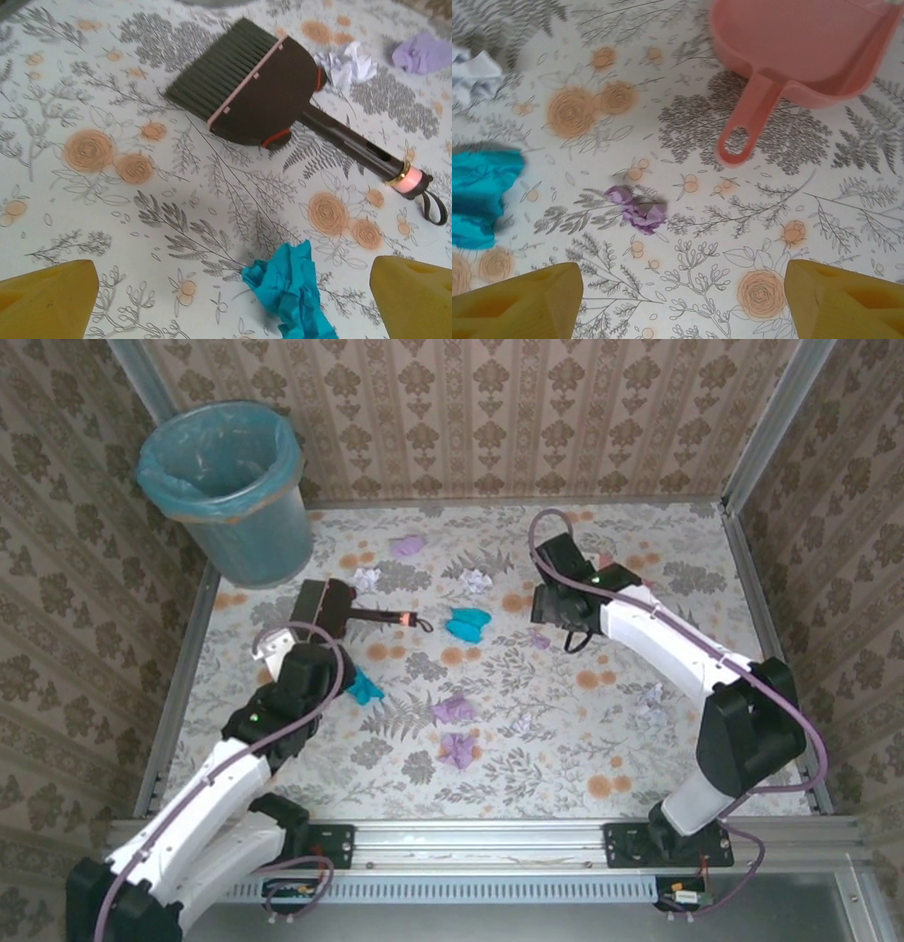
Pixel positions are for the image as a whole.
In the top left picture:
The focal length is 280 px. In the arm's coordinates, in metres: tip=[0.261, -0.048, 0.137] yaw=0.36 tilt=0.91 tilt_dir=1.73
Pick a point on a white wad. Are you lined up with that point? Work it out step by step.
White wad: at (346, 64)
Where the gripper would land if lowered straight down: (191, 284)
Error right in the picture ≈ 0.148 m
Error up in the picture ≈ 0.212 m
Picture right, in the arm's axes = (cos(yaw), sin(yaw)) = (cos(0.36), sin(0.36)) = (0.936, 0.352)
Picture up, in the arm's axes = (-sin(yaw), cos(yaw)) = (-0.352, 0.936)
Move = error right × picture right + error up × picture up = 0.148 × (0.936, 0.352) + 0.212 × (-0.352, 0.936) = (0.064, 0.251) m
New position = tip + move = (0.261, -0.048) + (0.064, 0.251) = (0.325, 0.203) m
Distance to move = √(0.064² + 0.251²) = 0.259 m
Lined up (within 0.02 m)? 0.259 ≥ 0.02, so no
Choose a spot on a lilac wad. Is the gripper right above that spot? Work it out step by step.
Lilac wad: at (423, 51)
Where the gripper would land if lowered straight down: (191, 284)
Error right in the picture ≈ 0.264 m
Error up in the picture ≈ 0.259 m
Picture right, in the arm's axes = (cos(yaw), sin(yaw)) = (cos(0.36), sin(0.36)) = (0.936, 0.352)
Picture up, in the arm's axes = (-sin(yaw), cos(yaw)) = (-0.352, 0.936)
Move = error right × picture right + error up × picture up = 0.264 × (0.936, 0.352) + 0.259 × (-0.352, 0.936) = (0.156, 0.335) m
New position = tip + move = (0.261, -0.048) + (0.156, 0.335) = (0.417, 0.287) m
Distance to move = √(0.156² + 0.335²) = 0.370 m
Lined up (within 0.02 m)? 0.370 ≥ 0.02, so no
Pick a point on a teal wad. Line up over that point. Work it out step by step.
Teal wad: at (289, 288)
Where the gripper would land if lowered straight down: (191, 284)
Error right in the picture ≈ 0.068 m
Error up in the picture ≈ -0.004 m
Picture right, in the arm's axes = (cos(yaw), sin(yaw)) = (cos(0.36), sin(0.36)) = (0.936, 0.352)
Picture up, in the arm's axes = (-sin(yaw), cos(yaw)) = (-0.352, 0.936)
Move = error right × picture right + error up × picture up = 0.068 × (0.936, 0.352) + (-0.004) × (-0.352, 0.936) = (0.065, 0.020) m
New position = tip + move = (0.261, -0.048) + (0.065, 0.020) = (0.326, -0.028) m
Distance to move = √(0.065² + 0.020²) = 0.068 m
Lined up before the move (within 0.02 m)? 0.068 ≥ 0.02, so no
